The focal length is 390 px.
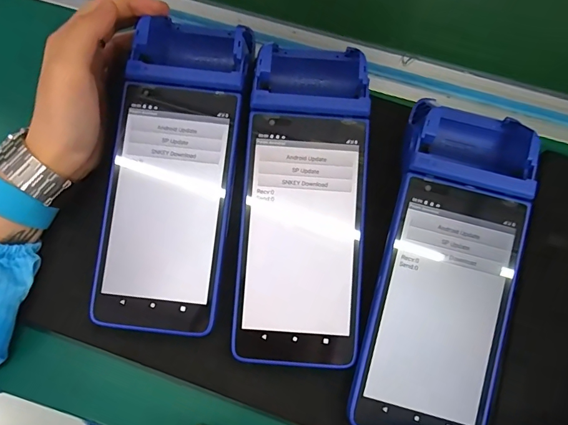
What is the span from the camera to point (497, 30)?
0.951 m

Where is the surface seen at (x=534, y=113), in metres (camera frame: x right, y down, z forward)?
(0.208, -0.083, 0.328)

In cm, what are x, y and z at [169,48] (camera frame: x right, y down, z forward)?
(-8.9, -12.8, 30.7)

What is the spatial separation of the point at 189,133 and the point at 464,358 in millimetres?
227

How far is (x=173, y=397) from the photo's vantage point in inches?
11.94

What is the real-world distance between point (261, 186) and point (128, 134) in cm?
9.6

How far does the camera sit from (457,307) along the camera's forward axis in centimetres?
24.8

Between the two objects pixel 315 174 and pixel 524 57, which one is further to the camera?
pixel 524 57

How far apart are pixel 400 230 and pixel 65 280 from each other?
0.232 m

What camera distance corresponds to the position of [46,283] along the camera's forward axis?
0.275 metres

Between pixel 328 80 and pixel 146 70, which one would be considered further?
pixel 328 80

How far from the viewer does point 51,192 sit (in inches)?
9.91

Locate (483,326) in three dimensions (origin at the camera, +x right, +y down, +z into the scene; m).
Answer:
(0.124, 0.071, 0.245)

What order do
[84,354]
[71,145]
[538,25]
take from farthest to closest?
[538,25]
[84,354]
[71,145]

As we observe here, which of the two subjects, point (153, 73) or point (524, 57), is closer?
point (153, 73)

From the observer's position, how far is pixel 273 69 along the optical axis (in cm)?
30.4

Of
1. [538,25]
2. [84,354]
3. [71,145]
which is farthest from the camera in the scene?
[538,25]

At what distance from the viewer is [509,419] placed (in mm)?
258

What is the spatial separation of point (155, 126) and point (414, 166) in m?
0.172

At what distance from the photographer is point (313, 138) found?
0.262 metres

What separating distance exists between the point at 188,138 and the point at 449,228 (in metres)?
0.179

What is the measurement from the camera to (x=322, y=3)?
3.257 feet

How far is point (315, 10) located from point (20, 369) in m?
0.991
